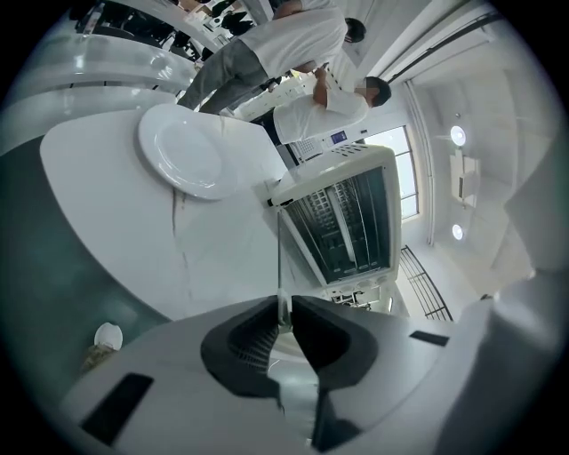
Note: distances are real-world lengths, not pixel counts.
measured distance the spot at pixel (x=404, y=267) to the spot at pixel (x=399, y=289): 98.6 cm
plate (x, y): (x=183, y=160)
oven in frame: True
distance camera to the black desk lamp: Not visible
